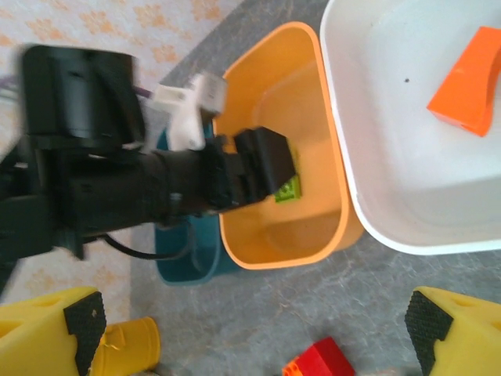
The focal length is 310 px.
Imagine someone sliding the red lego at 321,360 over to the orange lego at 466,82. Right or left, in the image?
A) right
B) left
A
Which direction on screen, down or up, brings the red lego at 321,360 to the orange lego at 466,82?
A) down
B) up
B
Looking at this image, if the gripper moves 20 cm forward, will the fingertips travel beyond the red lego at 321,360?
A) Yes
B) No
A
